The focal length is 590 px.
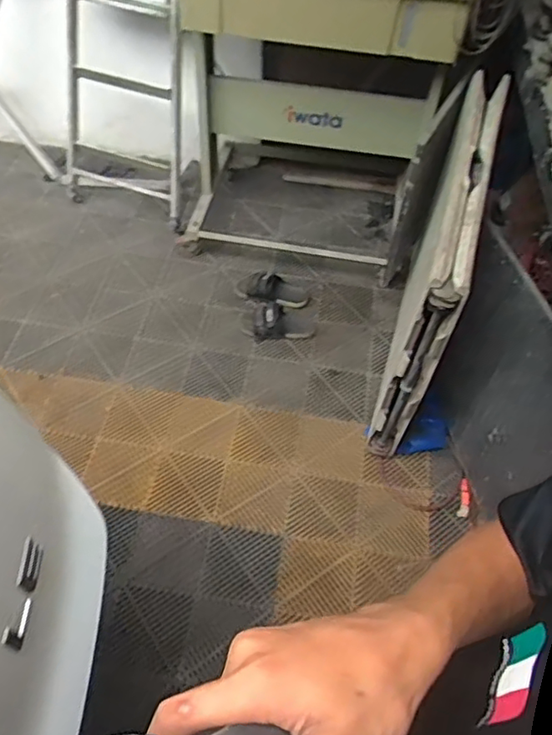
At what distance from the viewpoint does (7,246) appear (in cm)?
208.8

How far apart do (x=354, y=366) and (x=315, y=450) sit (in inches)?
12.63

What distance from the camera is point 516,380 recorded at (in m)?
1.30

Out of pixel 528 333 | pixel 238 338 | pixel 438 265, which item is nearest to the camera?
pixel 438 265

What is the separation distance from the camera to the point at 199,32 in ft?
5.40

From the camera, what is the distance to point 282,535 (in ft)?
4.99

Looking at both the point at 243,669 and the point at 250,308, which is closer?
the point at 243,669

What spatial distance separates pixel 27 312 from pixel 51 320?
0.296 feet

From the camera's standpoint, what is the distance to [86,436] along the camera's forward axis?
1.69m

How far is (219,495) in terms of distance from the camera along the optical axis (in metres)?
1.59

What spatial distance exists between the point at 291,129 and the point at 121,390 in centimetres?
100.3

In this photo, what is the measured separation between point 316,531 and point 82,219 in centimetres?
148.1

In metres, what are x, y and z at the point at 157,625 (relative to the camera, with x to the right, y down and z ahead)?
(-0.280, 0.609, 1.390)

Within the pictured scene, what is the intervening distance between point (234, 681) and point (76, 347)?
172.8cm

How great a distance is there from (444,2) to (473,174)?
1.305 feet

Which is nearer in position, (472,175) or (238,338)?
(472,175)

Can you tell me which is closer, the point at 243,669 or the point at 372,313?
the point at 243,669

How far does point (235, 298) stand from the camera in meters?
1.97

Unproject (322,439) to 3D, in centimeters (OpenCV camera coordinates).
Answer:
(13.5, 20.7, 169.6)

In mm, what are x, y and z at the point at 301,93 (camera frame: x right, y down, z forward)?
(77, -847, 1814)

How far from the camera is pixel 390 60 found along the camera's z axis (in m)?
1.49

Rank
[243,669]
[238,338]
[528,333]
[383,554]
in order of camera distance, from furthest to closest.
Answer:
1. [238,338]
2. [383,554]
3. [528,333]
4. [243,669]

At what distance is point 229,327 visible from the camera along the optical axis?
1.91 metres
